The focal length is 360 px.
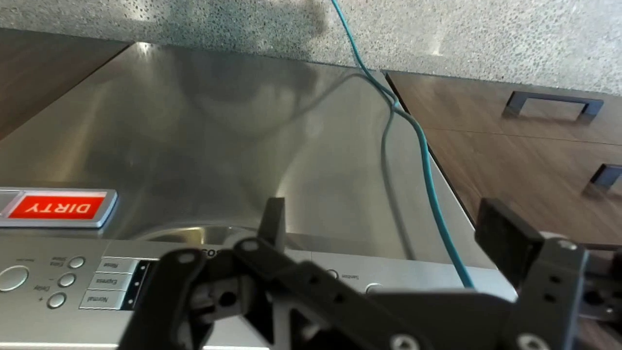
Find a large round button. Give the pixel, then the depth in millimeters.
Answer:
(13,278), 283 millimeters

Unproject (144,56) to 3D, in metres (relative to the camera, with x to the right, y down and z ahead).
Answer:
(-0.365, -0.260, 0.771)

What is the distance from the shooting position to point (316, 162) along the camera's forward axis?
1.663 ft

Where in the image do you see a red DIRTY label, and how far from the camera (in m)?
(62, 207), 0.359 m

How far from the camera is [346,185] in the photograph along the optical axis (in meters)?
0.470

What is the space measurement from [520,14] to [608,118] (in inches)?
12.74

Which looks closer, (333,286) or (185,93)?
(333,286)

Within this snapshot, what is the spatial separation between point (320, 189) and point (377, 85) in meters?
0.420

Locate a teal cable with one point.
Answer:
(430, 179)

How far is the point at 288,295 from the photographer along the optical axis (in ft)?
0.293

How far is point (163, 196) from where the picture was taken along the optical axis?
40.2 cm

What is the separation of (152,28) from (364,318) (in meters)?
0.988

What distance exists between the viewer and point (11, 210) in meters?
0.343

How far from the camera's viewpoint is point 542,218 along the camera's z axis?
475 millimetres

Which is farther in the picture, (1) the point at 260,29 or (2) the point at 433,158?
(1) the point at 260,29

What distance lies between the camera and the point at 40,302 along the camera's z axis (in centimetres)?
27.2

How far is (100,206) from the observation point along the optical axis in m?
0.360

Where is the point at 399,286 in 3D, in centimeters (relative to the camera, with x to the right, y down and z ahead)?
(8.0, 10.2, 32.8)

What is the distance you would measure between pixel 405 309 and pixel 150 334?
0.060 m

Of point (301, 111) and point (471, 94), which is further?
point (471, 94)
